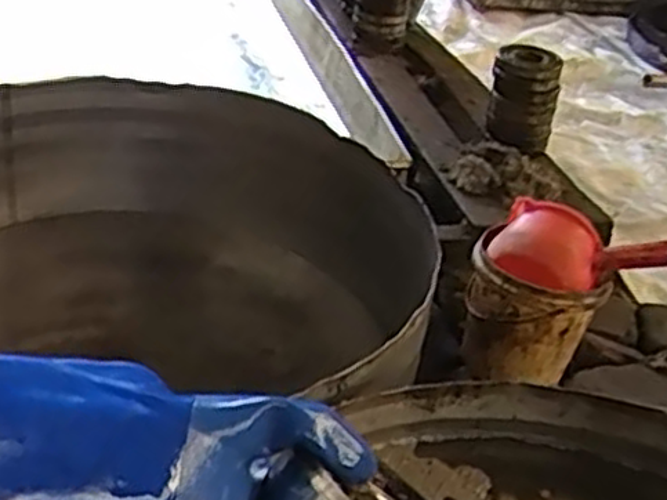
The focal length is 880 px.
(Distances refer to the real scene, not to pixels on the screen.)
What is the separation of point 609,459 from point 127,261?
0.655m

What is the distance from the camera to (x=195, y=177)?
113.2cm

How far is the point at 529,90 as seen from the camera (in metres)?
1.599

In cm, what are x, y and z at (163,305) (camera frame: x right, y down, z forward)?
(-21.1, 7.0, 109.2)

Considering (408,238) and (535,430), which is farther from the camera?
(408,238)

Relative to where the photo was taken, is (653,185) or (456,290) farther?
(653,185)

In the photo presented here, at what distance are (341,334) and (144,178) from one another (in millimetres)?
335

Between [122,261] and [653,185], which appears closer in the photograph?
[122,261]

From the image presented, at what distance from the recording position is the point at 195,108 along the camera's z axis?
1.081m

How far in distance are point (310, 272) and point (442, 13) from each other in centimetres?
160.2

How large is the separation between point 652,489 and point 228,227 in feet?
2.035

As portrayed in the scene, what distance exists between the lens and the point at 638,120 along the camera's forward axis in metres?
2.171

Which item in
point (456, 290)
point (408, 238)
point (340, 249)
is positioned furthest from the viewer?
point (456, 290)

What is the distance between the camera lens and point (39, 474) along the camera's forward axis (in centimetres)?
36.4

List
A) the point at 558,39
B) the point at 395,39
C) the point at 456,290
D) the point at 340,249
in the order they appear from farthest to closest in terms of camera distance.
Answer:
the point at 558,39, the point at 395,39, the point at 456,290, the point at 340,249

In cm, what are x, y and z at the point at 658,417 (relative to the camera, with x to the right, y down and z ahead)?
(25.5, 13.2, 70.4)

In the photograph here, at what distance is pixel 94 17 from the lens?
2.099 meters

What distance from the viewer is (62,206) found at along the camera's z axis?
112.9cm

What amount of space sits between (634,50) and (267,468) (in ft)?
7.604

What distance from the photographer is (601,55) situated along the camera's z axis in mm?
2391

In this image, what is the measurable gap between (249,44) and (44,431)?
1.562 meters

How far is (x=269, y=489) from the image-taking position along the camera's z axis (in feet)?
1.487

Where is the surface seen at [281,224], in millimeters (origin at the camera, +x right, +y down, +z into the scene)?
(-66, -32, 1103)
